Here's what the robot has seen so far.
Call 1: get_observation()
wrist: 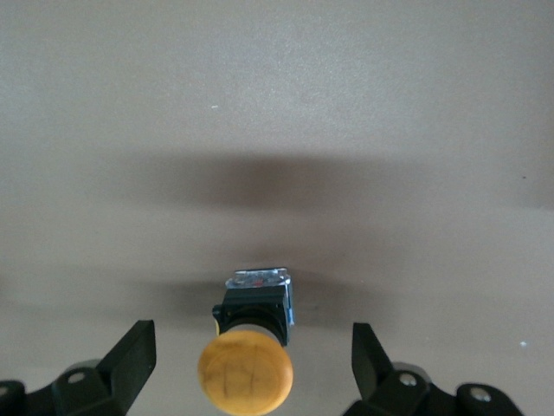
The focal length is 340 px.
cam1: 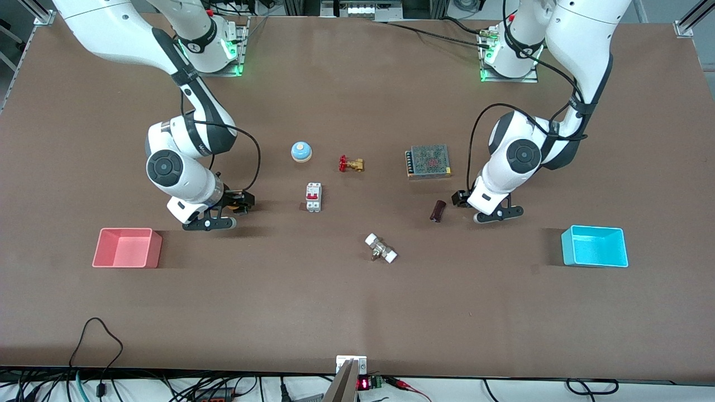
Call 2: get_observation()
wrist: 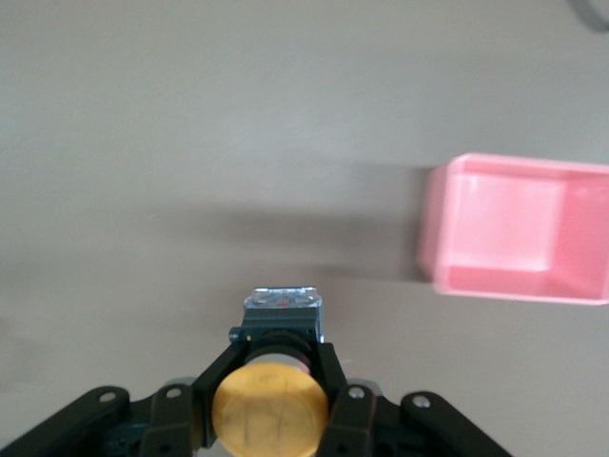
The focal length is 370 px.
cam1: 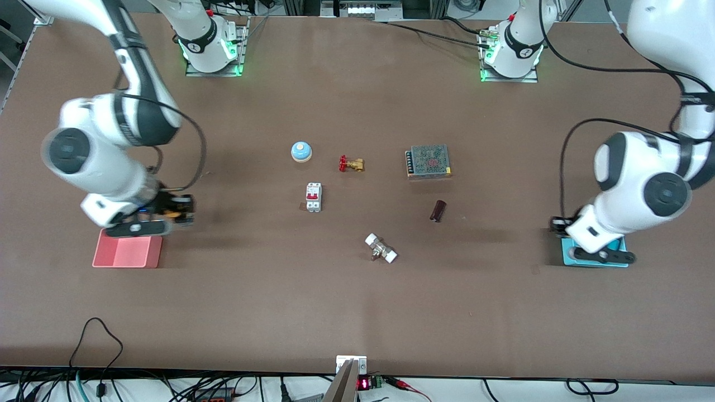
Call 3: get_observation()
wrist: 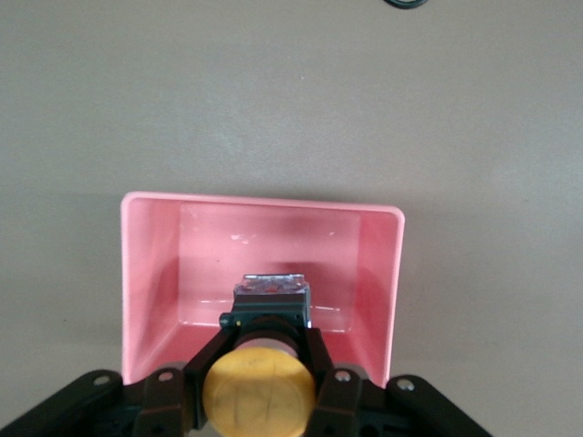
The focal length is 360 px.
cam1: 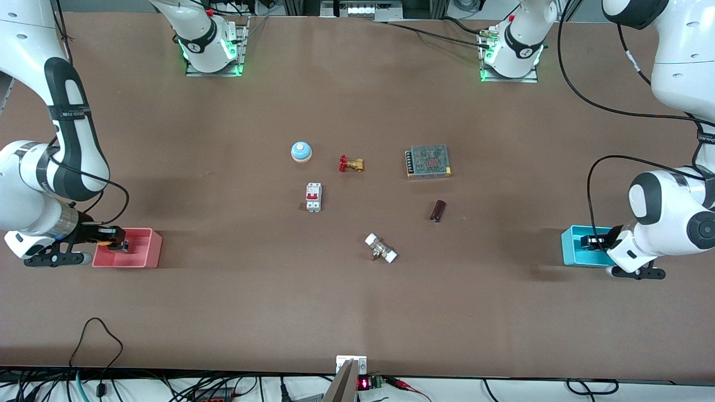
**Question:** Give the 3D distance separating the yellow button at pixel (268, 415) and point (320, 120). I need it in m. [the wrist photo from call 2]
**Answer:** roughly 0.275 metres

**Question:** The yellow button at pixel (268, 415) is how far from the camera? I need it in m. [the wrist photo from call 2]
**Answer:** roughly 0.116 metres

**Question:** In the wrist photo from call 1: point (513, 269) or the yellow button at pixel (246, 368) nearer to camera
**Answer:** the yellow button at pixel (246, 368)

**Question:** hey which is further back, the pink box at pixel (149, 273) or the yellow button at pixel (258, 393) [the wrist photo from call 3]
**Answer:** the pink box

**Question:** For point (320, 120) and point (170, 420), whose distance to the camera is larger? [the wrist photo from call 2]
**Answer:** point (320, 120)

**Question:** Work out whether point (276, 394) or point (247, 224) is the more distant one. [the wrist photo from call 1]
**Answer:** point (247, 224)

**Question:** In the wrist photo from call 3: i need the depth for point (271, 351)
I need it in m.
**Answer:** roughly 0.118 metres

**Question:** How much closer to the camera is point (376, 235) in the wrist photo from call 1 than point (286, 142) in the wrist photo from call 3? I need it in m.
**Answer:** 0.048 metres

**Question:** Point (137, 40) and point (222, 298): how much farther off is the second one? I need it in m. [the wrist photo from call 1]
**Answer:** roughly 0.031 metres

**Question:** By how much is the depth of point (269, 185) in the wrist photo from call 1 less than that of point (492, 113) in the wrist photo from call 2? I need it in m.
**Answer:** 0.148 metres

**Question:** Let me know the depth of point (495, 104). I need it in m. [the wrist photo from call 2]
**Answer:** roughly 0.341 metres

